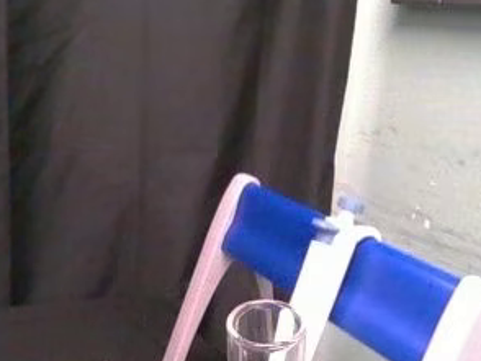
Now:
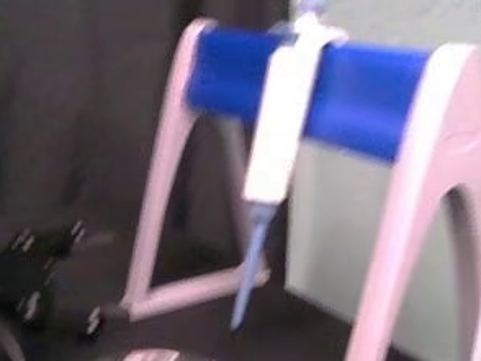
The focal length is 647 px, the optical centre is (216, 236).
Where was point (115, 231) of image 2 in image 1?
[140, 335]
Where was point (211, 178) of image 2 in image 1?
[239, 284]
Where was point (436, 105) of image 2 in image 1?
[457, 336]
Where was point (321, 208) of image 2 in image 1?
hidden
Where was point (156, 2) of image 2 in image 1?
[207, 118]
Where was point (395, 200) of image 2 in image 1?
out of view
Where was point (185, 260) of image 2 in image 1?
out of view
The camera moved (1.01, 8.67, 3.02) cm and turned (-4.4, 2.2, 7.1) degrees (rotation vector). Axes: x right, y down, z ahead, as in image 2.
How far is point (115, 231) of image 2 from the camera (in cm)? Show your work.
Same point in image 1: (140, 335)
Lens distortion: small
Corrected for the turn = (140, 335) rotated by (4.4, -2.2, -7.1) degrees = (125, 295)
Shift in y = 295 - 231 = 64 px
Pixels from centre = 295 - 236 = 59 px
Depth = (focal length · move down - pixels from centre · move ahead) / shift = (647 · 8.67 - 59 · 3.02) / 64 = (5609.49 - 178.18) / 64 = 5431.31 / 64 = 84.9 cm
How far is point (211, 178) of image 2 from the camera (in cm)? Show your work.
Same point in image 1: (239, 284)
Lens distortion: small
Corrected for the turn = (239, 284) rotated by (4.4, -2.2, -7.1) degrees = (217, 233)
Shift in y = 233 - 178 = 55 px
Pixels from centre = 233 - 236 = -3 px
Depth = (focal length · move down - pixels from centre · move ahead) / shift = (647 · 8.67 - (-3) · 3.02) / 55 = (5609.49 - (-9.06)) / 55 = 5618.55 / 55 = 102.2 cm
